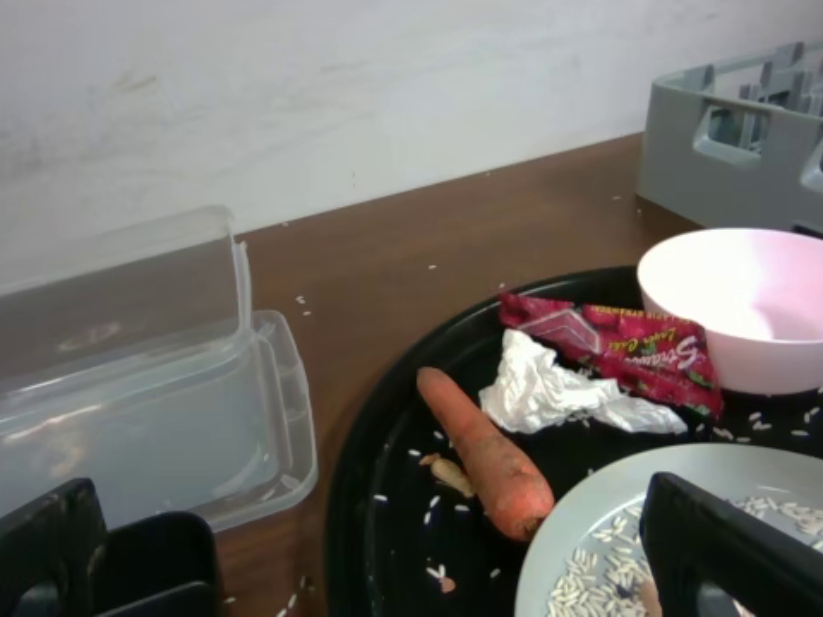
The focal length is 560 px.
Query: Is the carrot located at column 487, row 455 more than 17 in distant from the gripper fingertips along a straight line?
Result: No.
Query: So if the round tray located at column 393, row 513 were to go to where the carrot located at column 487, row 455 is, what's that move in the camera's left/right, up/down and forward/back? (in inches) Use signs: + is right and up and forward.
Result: [+1.7, +1.3, -0.5]
